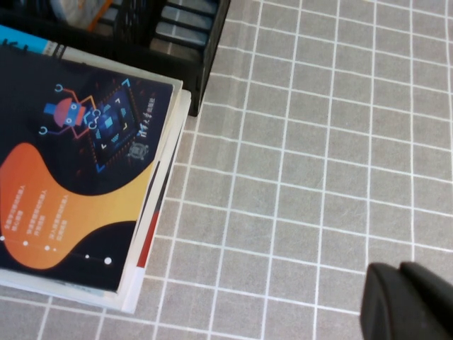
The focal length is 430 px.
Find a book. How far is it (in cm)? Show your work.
Pixel: (88, 144)
Endpoints: (34, 290), (97, 57)
Size in pixels = √((97 − 34)² + (290 − 57)²) = 241 px
Real size ≈ 19.9 cm
Depth = focal length × real size / size in pixels = 430 × 19.9 / 241 = 35.5 cm
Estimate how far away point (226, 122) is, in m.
0.464
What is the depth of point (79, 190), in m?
0.318
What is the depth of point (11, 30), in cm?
37.5
